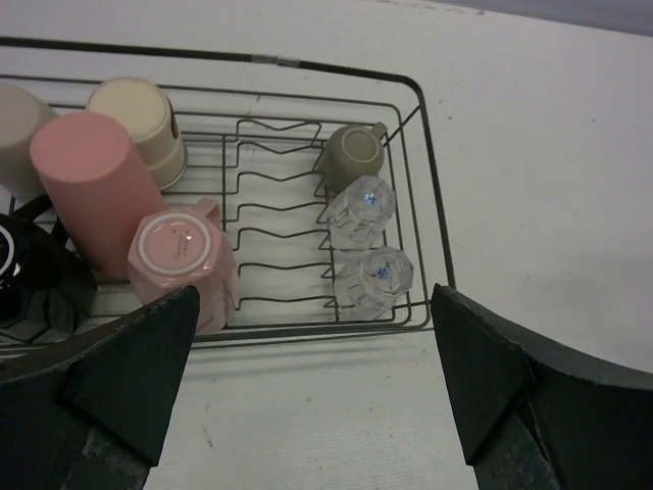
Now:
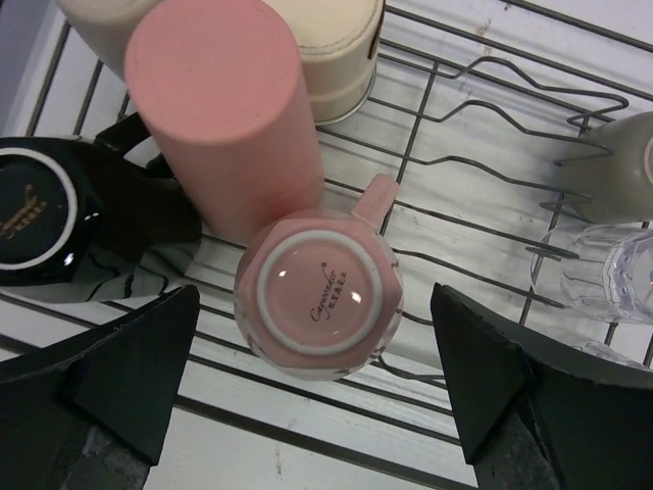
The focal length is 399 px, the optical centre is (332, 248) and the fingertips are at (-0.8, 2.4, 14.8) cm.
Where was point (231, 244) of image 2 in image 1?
[119, 288]
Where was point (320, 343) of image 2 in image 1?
[182, 267]
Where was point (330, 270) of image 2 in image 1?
[178, 232]
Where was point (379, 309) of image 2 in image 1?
[210, 244]
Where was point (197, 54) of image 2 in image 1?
[71, 142]
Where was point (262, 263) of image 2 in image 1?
[139, 241]
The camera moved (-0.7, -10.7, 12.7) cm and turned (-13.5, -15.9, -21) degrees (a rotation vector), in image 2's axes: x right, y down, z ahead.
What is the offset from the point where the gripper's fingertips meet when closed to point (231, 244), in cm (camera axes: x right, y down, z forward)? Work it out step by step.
Match in image 1: (119, 288)
Lens distortion: small
With the camera's turn undone = (119, 288) rotated by (13.5, 15.9, 21) degrees = (257, 142)
Shift in y = 142 - 244 = -102 px
Pixels from centre = 142 - 248 = -106 px
Depth = (focal length * move down - pixels from centre * move ahead) / shift = (399 * (-10.7) - (-106) * 12.7) / (-102) = (-4269.3 - (-1346.2)) / (-102) = -2923.1 / (-102) = 28.7 cm
Right of the camera = (x - centre x) * depth / focal length = (231 - 332) * 28.7 / 399 = -7.3 cm
Down from the camera = (y - centre y) * depth / focal length = (244 - 248) * 28.7 / 399 = -0.3 cm
From the fingertips = (right, down, depth) - fingertips = (-7.3, -0.3, 28.7) - (-0.8, 2.4, 14.8) = (-6.5, -2.7, 13.9) cm
Between the fingers? no
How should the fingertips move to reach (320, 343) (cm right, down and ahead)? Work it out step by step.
Match in image 1: (182, 267)
Lens distortion: small
With the camera's turn undone = (182, 267) rotated by (13.5, 15.9, 21) degrees = (315, 141)
Shift in y = 141 - 343 = -202 px
Pixels from centre = 141 - 248 = -107 px
Depth = (focal length * move down - pixels from centre * move ahead) / shift = (399 * (-10.7) - (-107) * 12.7) / (-202) = (-4269.3 - (-1358.9)) / (-202) = -2910.4 / (-202) = 14.4 cm
Right of the camera = (x - centre x) * depth / focal length = (320 - 332) * 14.4 / 399 = -0.4 cm
Down from the camera = (y - centre y) * depth / focal length = (343 - 248) * 14.4 / 399 = 3.4 cm
From the fingertips = (right, down, depth) - fingertips = (-0.4, 3.4, 14.4) - (-0.8, 2.4, 14.8) = (0.4, 1.0, -0.4) cm
Between the fingers? yes
